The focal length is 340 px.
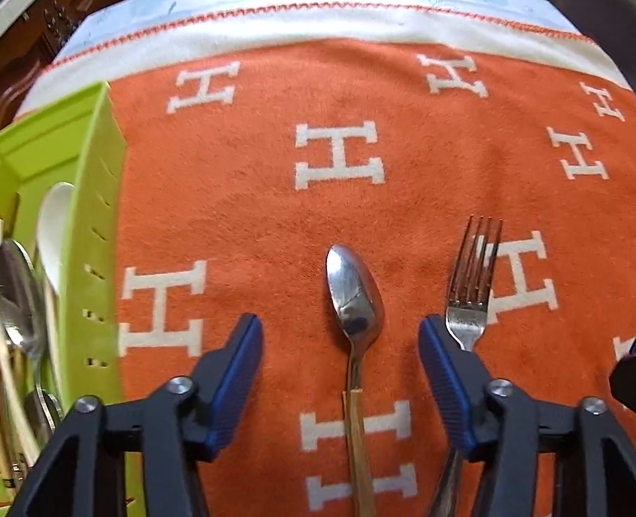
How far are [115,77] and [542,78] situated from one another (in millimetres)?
361

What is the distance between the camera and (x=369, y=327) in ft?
0.434

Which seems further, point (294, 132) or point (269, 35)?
point (269, 35)

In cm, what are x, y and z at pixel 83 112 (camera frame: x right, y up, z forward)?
(-14.5, 8.5, 15.2)

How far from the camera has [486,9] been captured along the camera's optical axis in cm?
25.5

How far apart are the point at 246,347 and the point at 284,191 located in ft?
0.288

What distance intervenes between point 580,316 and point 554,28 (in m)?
0.364

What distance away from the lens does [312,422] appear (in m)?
0.127

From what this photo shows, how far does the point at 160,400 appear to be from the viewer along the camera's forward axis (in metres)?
0.072

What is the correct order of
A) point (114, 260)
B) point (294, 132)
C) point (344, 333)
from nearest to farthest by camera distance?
point (344, 333) → point (114, 260) → point (294, 132)

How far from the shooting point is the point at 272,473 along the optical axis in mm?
119

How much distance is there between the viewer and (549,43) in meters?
0.231

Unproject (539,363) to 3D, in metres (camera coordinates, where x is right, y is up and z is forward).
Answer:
(0.106, -0.053, 0.130)

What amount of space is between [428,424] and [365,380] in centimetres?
3.4

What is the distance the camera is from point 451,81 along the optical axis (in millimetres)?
194

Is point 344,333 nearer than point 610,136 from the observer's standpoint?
Yes

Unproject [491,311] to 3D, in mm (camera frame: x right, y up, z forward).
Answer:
(81, -26, 141)

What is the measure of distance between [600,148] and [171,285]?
30.5 centimetres

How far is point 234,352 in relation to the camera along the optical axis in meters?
0.098

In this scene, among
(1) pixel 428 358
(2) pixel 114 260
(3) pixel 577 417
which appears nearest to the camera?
(3) pixel 577 417

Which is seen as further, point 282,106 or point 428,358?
point 282,106

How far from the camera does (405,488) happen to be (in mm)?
114

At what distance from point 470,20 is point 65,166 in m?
0.362
